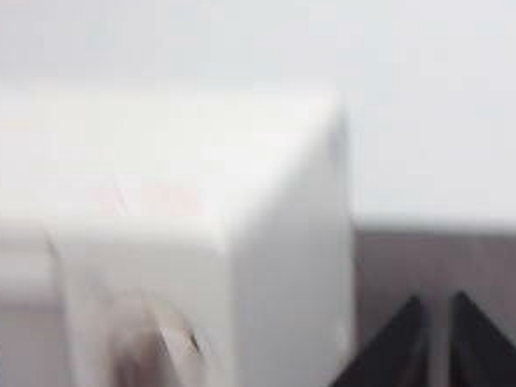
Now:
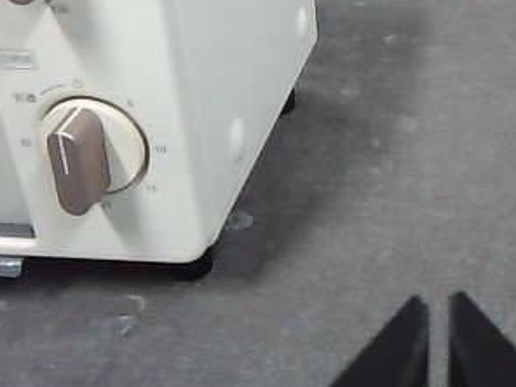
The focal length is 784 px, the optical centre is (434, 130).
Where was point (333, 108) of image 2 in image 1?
out of view
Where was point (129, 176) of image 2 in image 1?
out of view
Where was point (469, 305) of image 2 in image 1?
on the gripper
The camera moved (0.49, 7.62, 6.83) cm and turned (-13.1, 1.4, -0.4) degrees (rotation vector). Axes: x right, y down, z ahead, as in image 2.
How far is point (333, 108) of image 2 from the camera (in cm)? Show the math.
Match in image 1: out of view, so can't triangulate
Estimated depth ≈ 45.3 cm
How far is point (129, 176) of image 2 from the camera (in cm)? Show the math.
Match in image 1: out of view, so can't triangulate
Estimated depth ≈ 27.2 cm
